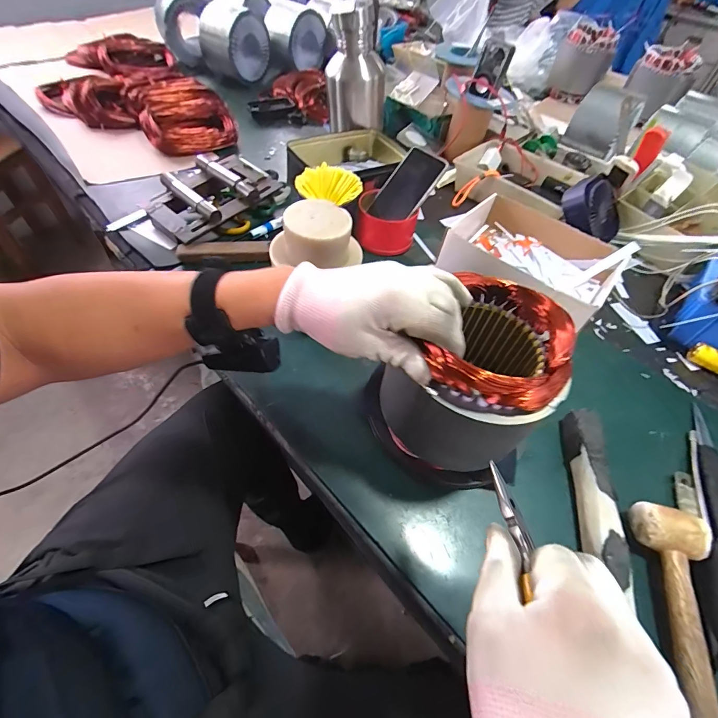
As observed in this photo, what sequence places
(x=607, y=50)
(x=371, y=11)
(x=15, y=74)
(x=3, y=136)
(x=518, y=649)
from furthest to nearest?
(x=3, y=136) > (x=607, y=50) > (x=15, y=74) > (x=371, y=11) > (x=518, y=649)

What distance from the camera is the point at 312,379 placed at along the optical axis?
18.41 inches

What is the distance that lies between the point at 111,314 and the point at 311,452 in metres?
0.242

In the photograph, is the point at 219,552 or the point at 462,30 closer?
the point at 219,552

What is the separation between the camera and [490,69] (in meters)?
0.762

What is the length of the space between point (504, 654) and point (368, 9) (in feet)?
3.057

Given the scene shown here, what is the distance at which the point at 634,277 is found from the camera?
69.4cm

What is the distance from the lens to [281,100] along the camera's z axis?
942mm

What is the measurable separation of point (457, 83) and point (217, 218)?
64.6 cm

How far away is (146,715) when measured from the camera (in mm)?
293

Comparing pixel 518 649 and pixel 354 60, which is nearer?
pixel 518 649

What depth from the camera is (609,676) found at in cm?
15.6

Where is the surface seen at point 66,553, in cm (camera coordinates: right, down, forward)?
(-32.8, 21.7, 41.6)

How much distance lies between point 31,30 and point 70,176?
0.812 m

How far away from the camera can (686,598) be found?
34.3 cm

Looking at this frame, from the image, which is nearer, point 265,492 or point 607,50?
point 265,492

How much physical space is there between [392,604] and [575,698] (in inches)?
37.88

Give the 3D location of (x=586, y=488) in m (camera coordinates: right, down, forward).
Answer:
(0.244, 0.139, 0.399)

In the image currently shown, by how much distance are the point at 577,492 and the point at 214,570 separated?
1.389 ft

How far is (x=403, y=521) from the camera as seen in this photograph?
383 mm

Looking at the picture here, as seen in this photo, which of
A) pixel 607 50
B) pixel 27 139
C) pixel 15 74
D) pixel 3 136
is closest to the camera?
pixel 27 139

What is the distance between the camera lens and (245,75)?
1.060m

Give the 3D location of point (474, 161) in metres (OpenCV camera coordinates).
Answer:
(0.252, -0.433, 0.816)
